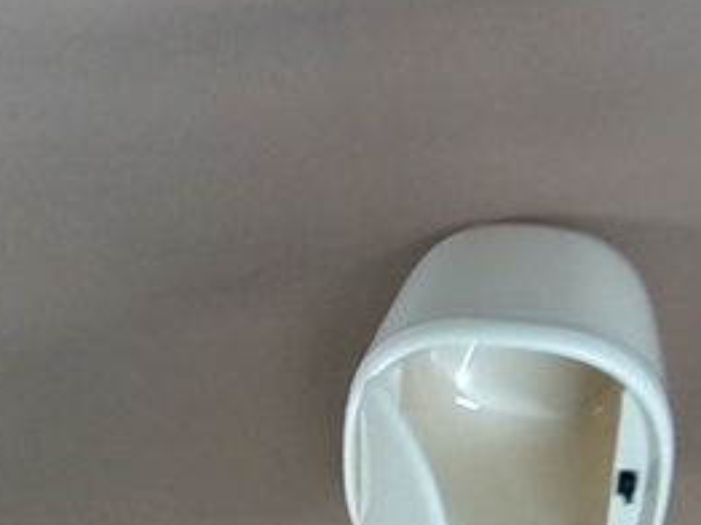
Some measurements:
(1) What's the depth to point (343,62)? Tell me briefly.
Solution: About 0.501 m.
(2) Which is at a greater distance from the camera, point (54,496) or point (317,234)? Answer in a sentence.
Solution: Point (54,496) lies farther out.
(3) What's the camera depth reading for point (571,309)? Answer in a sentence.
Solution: It's 0.405 m away.
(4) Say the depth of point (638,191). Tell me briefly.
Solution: Roughly 0.492 m from the viewpoint.
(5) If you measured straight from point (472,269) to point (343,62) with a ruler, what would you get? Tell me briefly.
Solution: Around 0.125 m.
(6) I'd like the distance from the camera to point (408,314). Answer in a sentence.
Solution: I'd estimate 0.427 m.
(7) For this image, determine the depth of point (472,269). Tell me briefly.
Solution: About 0.451 m from the camera.
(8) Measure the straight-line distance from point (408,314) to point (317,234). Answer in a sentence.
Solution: It's about 0.126 m.
